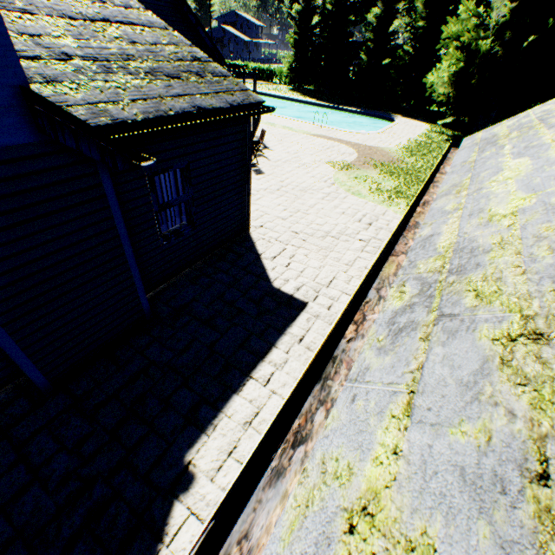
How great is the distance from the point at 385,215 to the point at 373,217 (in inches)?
22.3

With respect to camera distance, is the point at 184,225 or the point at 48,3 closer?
the point at 48,3

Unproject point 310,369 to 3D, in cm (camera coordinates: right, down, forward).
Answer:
(16, 46, 137)

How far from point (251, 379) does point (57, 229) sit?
3.64 meters

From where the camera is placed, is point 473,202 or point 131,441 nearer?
point 473,202

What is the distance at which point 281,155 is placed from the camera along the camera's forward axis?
14.8 metres

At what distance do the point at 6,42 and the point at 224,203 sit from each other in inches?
187

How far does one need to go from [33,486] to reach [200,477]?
81.9 inches

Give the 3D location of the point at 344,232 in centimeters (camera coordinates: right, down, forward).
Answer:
(220, -146, 910)

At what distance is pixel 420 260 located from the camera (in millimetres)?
1831

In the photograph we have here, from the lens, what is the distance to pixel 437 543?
2.04 feet

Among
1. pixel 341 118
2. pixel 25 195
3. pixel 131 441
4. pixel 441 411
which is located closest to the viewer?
pixel 441 411

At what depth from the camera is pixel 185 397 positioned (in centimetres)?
455

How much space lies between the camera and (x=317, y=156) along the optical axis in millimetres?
15258

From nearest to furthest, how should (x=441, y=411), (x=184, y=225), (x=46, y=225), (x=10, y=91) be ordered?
(x=441, y=411) < (x=10, y=91) < (x=46, y=225) < (x=184, y=225)

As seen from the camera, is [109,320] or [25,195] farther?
[109,320]

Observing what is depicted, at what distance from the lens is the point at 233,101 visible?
19.2 ft

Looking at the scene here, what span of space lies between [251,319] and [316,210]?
5.77m

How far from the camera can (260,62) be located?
68312mm

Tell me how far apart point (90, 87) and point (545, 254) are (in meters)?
5.41

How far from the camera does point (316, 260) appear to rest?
7781 millimetres

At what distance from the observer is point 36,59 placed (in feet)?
11.9

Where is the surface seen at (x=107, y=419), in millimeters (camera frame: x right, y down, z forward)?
(-2576, 2144, 4195)
